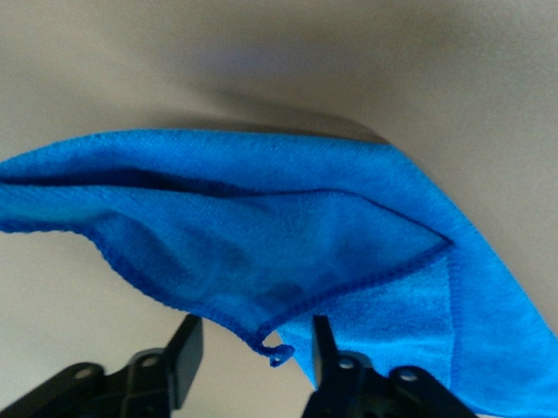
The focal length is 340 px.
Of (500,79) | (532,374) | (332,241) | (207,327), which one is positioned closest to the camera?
(500,79)

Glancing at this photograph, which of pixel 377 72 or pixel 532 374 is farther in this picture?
pixel 532 374

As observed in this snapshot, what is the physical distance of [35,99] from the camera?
14.5 centimetres

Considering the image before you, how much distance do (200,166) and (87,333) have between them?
0.207 meters

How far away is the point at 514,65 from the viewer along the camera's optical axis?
107 mm

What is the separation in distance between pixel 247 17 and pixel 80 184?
7.6 centimetres

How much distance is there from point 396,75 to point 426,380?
100 millimetres

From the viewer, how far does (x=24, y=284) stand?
0.734 feet

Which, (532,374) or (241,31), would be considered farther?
(532,374)

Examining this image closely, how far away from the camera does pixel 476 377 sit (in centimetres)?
18.1

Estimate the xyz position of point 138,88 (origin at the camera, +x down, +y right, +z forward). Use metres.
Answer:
(-0.049, -0.057, 0.134)

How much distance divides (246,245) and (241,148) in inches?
1.39

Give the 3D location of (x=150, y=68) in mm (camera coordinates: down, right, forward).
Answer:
(-55, -50, 128)

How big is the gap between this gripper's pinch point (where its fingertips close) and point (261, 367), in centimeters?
7.8

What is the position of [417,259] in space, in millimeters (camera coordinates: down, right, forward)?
(20, 55, 135)

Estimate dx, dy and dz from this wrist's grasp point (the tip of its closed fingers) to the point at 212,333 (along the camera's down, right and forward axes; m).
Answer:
(0.018, -0.033, 0.050)

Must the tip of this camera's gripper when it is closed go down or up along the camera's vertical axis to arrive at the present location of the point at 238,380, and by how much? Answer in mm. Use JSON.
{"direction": "down", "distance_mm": 62}

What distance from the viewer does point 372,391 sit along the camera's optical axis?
106mm

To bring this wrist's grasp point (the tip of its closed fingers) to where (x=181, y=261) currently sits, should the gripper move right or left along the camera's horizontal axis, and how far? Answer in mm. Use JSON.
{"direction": "left", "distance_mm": 22}

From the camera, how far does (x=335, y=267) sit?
0.470 feet

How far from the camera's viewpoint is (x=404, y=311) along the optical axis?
6.44 inches

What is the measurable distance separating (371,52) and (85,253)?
184 millimetres

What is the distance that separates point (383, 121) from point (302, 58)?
1.46 inches

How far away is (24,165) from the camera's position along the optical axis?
3.54 inches

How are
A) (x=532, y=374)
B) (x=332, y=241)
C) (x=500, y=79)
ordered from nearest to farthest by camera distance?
(x=500, y=79) → (x=332, y=241) → (x=532, y=374)

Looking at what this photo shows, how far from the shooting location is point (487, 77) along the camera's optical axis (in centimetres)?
11.0

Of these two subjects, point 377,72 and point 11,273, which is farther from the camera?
point 11,273
